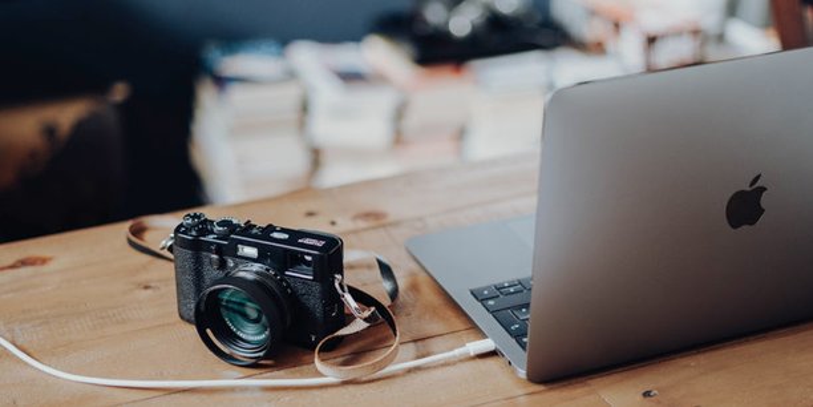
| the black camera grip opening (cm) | 12 |
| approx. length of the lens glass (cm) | 5 |
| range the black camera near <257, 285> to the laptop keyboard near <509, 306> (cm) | 19 |
